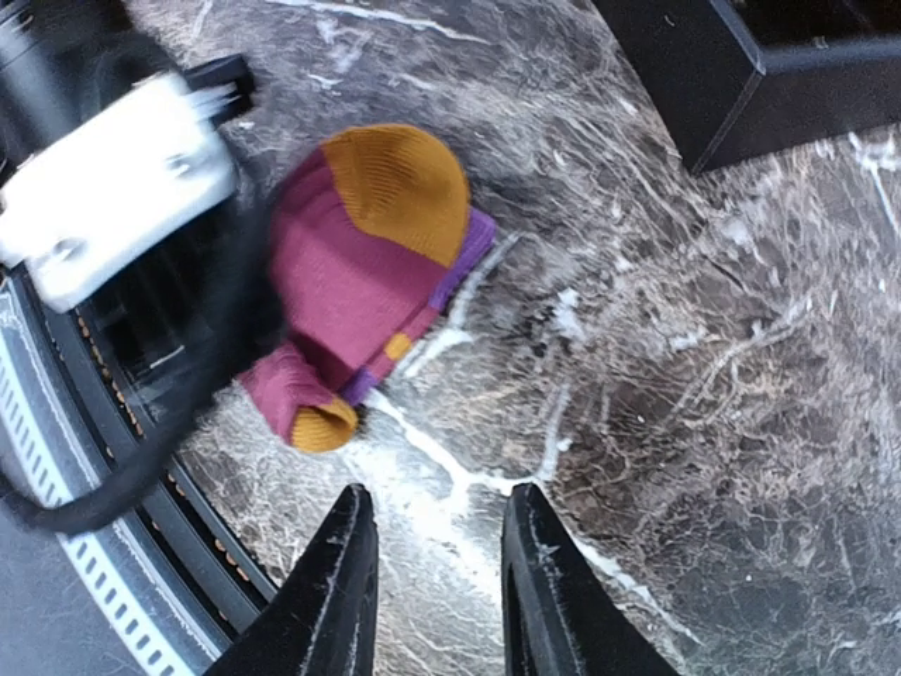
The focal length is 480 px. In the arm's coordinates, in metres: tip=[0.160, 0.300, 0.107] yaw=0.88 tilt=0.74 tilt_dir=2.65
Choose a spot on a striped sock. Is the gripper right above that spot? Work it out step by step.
Striped sock: at (373, 268)
Going straight down, the gripper lands at: (488, 449)
Offset right in the picture ≈ -0.041 m
Offset up in the picture ≈ 0.067 m
Picture right, in the arm's axes = (cos(yaw), sin(yaw)) = (cos(0.88), sin(0.88)) = (0.637, 0.771)
Picture up, in the arm's axes = (-sin(yaw), cos(yaw)) = (-0.771, 0.637)
Move = offset right × picture right + offset up × picture up = -0.041 × (0.637, 0.771) + 0.067 × (-0.771, 0.637) = (-0.078, 0.011) m
New position = tip + move = (0.160, 0.300) + (-0.078, 0.011) = (0.082, 0.311) m
Length of the move = √((-0.078)² + 0.011²) = 0.079 m
Lined up (within 0.02 m)? 0.079 ≥ 0.02, so no
